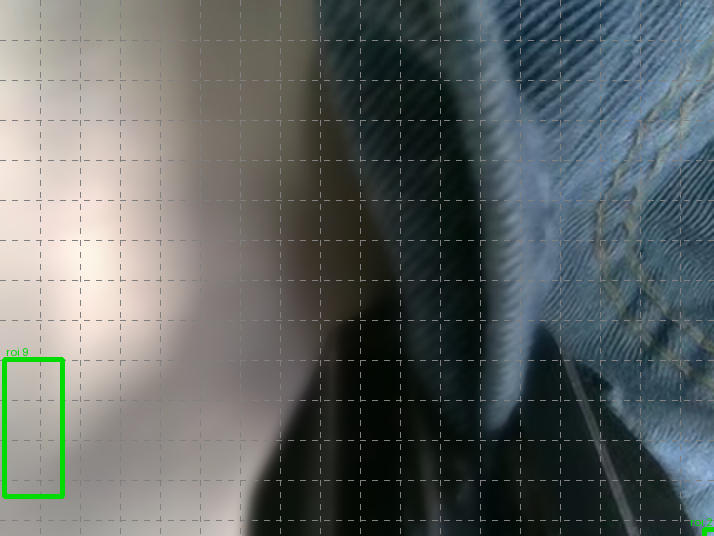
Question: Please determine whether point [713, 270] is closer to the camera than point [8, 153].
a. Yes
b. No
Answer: b

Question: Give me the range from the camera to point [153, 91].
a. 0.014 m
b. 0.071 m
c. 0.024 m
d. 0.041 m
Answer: b

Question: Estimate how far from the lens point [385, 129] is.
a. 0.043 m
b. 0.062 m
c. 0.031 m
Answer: b

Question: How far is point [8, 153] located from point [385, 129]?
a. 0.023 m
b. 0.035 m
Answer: b

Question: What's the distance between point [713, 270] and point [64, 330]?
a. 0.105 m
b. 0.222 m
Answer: a

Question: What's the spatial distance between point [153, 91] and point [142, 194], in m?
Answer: 0.010 m

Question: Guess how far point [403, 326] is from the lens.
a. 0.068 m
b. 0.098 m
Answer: a

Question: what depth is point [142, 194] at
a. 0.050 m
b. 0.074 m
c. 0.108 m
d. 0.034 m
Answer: b

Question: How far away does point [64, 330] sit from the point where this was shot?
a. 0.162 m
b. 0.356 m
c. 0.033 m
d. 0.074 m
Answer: d

